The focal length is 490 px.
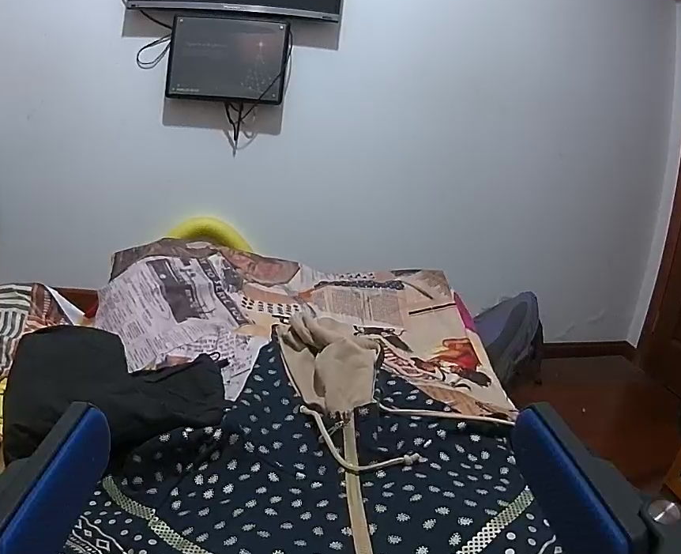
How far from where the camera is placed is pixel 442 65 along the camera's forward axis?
1647 millimetres

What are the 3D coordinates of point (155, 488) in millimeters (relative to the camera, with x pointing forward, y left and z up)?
(449, 192, -224)

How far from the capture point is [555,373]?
6.555ft

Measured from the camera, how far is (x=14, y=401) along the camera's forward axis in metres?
0.46

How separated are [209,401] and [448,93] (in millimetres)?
1498

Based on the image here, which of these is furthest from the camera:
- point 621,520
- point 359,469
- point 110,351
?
point 110,351

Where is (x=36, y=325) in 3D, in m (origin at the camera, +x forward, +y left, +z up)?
(0.988, 0.719, -0.120)

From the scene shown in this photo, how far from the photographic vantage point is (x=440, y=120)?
1.71m

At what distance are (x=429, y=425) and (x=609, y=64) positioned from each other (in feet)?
6.48

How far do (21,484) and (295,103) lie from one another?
165.6 cm

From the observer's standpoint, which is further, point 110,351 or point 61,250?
point 61,250

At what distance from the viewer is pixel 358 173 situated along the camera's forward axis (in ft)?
5.65

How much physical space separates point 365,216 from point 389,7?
30.84 inches

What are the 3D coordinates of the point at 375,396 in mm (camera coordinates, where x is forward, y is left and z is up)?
(572, -43, -143)

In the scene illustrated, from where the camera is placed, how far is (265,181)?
166.9 centimetres

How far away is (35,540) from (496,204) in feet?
6.38

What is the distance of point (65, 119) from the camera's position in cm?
145.1

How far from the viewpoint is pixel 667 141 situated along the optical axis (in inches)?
75.88

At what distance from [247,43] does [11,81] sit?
0.89 metres

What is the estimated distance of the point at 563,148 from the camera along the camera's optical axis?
1835mm

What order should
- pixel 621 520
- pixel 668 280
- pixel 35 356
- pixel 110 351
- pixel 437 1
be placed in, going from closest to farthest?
pixel 621 520
pixel 35 356
pixel 110 351
pixel 437 1
pixel 668 280

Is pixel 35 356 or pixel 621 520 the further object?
pixel 35 356
